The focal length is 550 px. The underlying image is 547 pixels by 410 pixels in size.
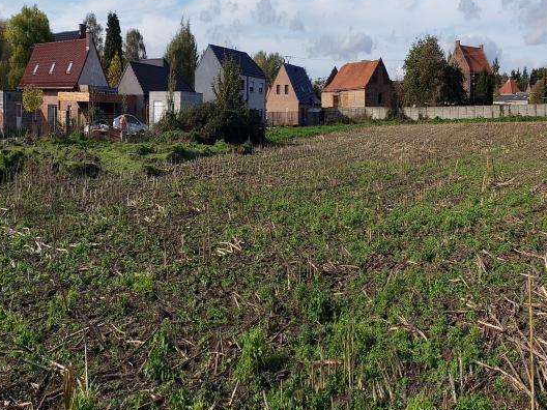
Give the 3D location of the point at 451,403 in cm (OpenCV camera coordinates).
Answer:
(142, 158, 440)

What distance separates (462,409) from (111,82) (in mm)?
62826

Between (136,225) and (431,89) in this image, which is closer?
(136,225)

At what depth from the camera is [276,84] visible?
63940 millimetres

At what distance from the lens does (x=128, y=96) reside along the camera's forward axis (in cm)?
4270

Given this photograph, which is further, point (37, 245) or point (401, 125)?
point (401, 125)

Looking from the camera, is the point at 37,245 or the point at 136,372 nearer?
the point at 136,372

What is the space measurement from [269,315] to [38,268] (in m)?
3.49

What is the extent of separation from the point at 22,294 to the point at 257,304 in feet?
9.35

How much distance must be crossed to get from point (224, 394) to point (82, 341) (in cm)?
176

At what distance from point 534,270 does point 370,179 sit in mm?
7191

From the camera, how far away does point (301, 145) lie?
26.5m

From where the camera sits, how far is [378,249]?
778cm

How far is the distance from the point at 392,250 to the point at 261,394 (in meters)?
3.56

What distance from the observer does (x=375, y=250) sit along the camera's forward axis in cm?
774

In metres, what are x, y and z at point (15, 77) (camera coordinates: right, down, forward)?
(-26.25, -13.09, 56.67)

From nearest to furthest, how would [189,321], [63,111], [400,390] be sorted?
[400,390] → [189,321] → [63,111]

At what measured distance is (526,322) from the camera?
5456 mm

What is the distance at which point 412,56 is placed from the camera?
57.0m

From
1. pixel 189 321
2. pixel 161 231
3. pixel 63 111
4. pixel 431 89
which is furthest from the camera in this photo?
pixel 431 89

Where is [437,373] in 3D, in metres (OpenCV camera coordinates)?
(1.44, 1.47, 4.81)

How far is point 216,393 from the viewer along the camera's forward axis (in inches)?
191

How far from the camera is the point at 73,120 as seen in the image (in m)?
36.9
